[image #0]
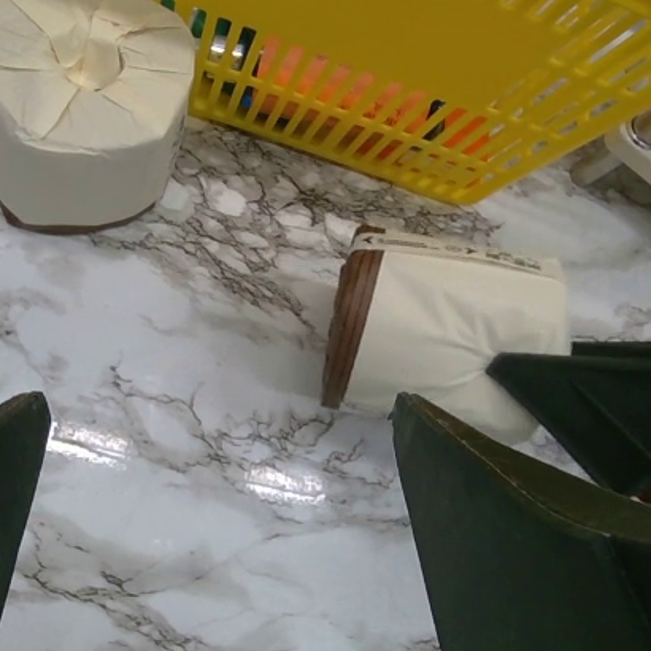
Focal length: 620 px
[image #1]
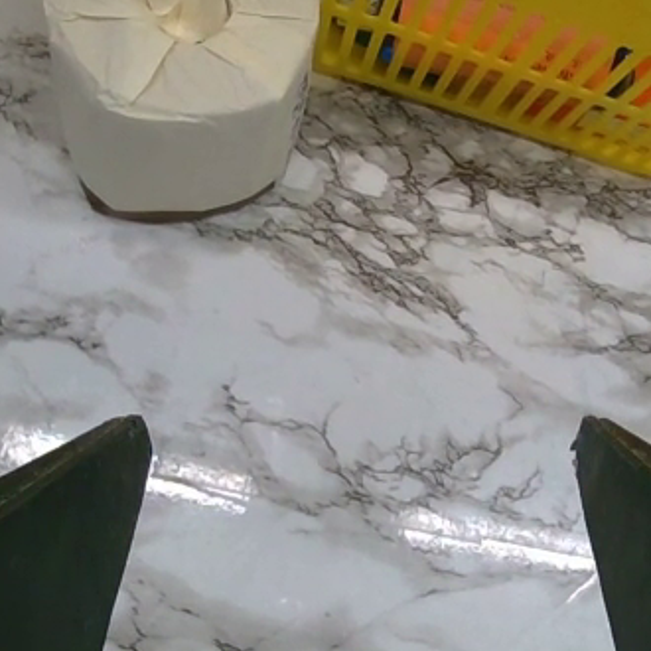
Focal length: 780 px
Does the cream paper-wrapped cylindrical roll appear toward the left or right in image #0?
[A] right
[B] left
B
